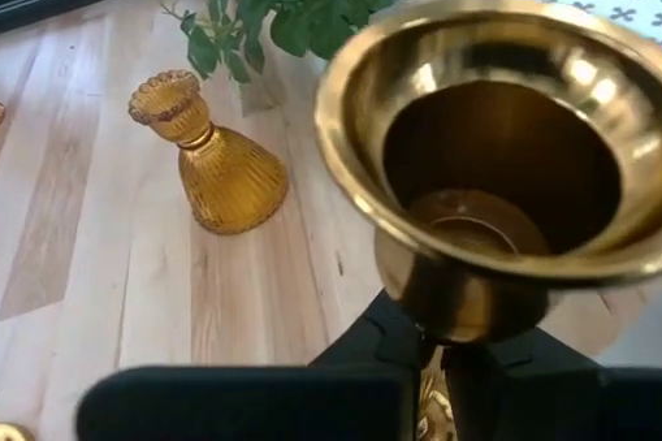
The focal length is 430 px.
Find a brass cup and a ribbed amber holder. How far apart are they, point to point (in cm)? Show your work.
Brass cup: pixel (528, 143), depth ≈ 8.0 cm
Ribbed amber holder: pixel (234, 174), depth ≈ 26.5 cm
Difference in the image plane ≈ 12.3 cm
Depth difference = 26.5 − 8.0 = 18.5 cm
Total distance = √(difference in the image plane² + depth difference²) = √(12.3² + 18.5²) = 22.2 cm
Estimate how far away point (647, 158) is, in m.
0.07
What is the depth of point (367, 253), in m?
0.25
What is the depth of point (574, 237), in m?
0.08
